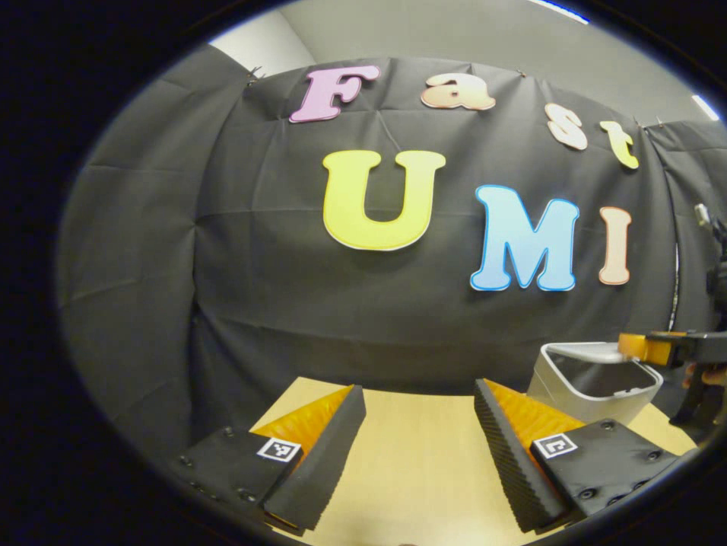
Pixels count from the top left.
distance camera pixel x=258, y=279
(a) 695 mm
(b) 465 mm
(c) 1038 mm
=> a
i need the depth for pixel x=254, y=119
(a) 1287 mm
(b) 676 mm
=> b
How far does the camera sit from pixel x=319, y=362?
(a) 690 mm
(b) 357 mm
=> a
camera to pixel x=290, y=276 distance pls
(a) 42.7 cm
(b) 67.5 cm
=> b
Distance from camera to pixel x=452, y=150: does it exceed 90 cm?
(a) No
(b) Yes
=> a
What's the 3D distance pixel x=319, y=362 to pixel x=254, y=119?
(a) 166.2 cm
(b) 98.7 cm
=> b
